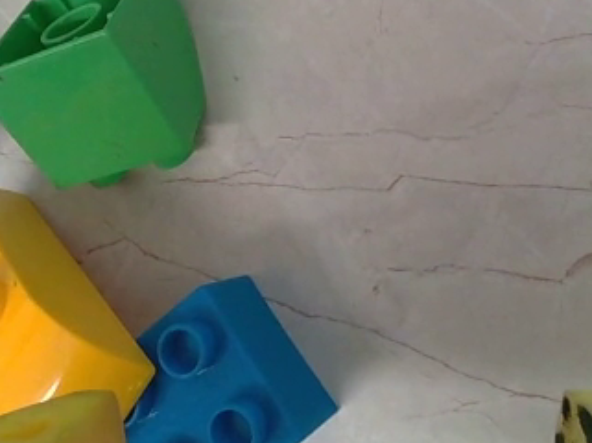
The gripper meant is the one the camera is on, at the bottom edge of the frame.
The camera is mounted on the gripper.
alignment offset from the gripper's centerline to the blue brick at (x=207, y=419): 2.2 centimeters to the left and 2.4 centimeters down
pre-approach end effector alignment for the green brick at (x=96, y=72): 4.2 centimeters to the left and 2.9 centimeters up
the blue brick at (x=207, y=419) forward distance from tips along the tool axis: 2.4 centimeters
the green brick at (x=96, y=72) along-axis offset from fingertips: 5.3 centimeters
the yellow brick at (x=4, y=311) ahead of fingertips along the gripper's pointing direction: 3.0 centimeters
